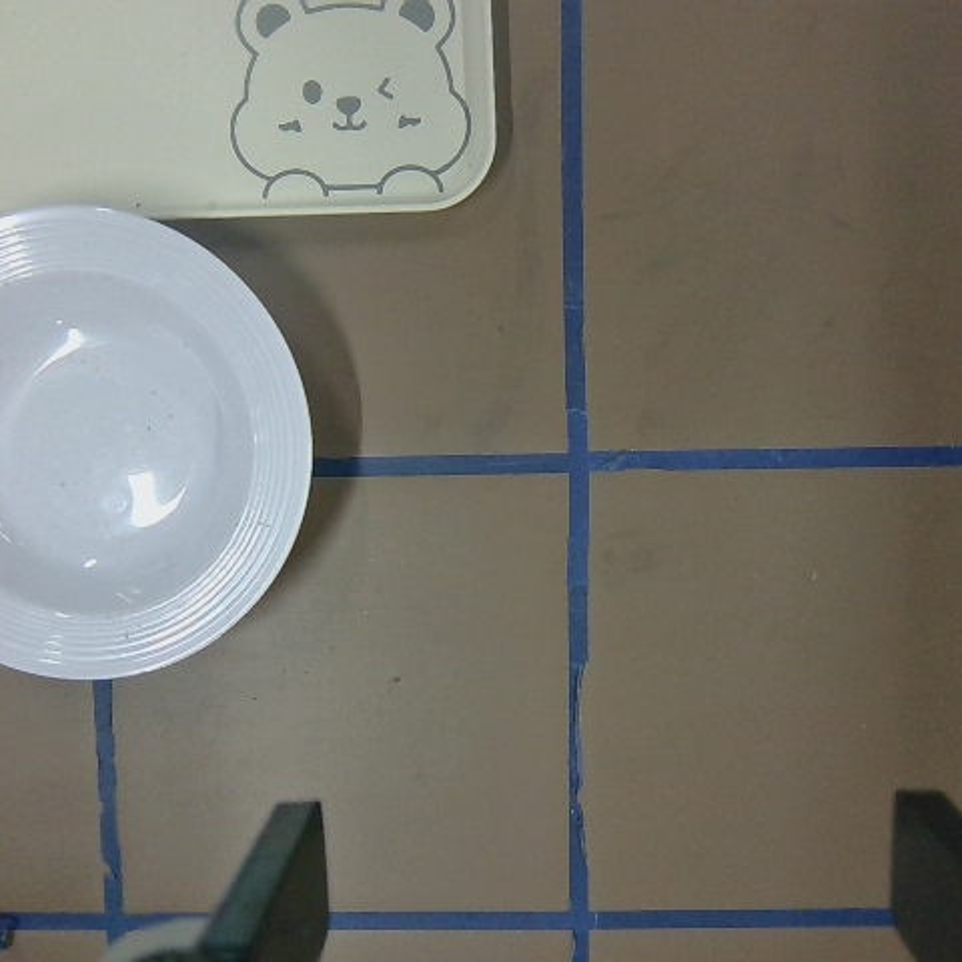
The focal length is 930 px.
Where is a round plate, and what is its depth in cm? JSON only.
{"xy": [99, 425], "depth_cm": 46.4}
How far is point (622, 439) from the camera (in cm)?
46.6
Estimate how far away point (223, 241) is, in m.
0.46
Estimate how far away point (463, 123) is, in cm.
45.1
